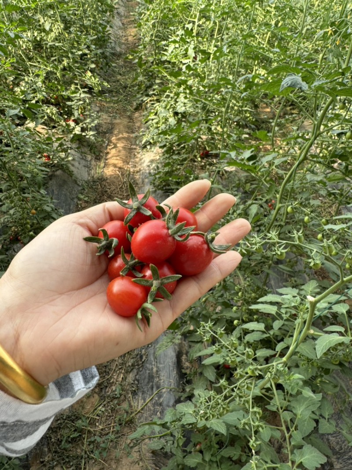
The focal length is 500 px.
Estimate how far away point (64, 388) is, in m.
0.300
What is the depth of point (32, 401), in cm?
27.0
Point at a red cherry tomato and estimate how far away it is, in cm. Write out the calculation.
Pixel: (191, 255)
Opposite edges: (175, 269), (206, 243)
Apparent size = sqrt((206 - 175)^2 + (269 - 243)^2) = 40 px
True size ≈ 2.5 cm
Depth = focal length * true size / apparent size = 500 * 2.5 / 40 = 31.2 cm
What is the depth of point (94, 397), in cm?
43.4
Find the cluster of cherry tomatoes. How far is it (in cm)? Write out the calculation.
Pixel: (150, 253)
Opposite edges: (111, 307), (184, 208)
Apparent size = sqrt((184 - 111)^2 + (307 - 208)^2) = 123 px
True size ≈ 7.3 cm
Depth = focal length * true size / apparent size = 500 * 7.3 / 123 = 29.7 cm
